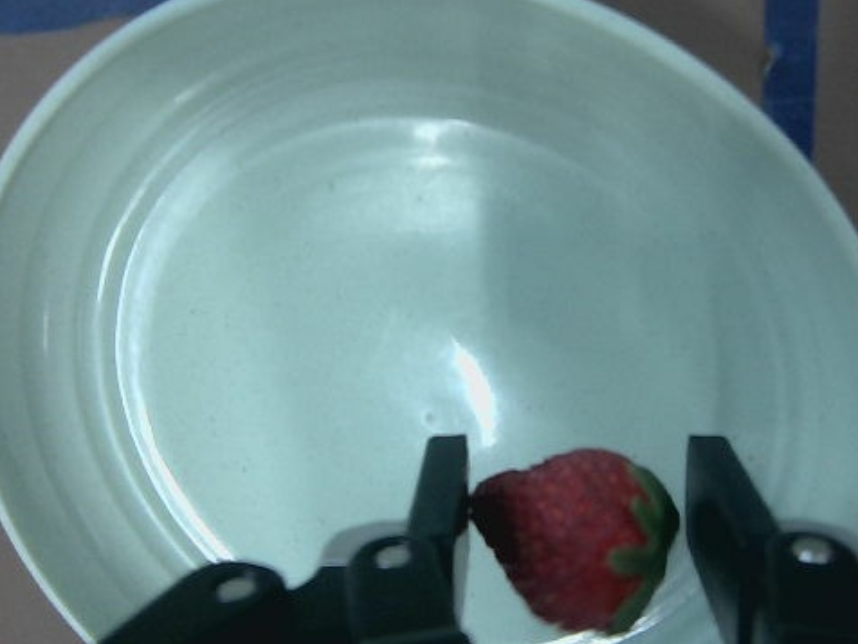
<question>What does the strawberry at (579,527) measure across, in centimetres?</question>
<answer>roughly 3.0 cm</answer>
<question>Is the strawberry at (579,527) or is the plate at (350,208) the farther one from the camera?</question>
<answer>the plate</answer>
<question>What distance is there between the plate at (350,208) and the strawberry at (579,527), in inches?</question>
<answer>roughly 3.2 in</answer>
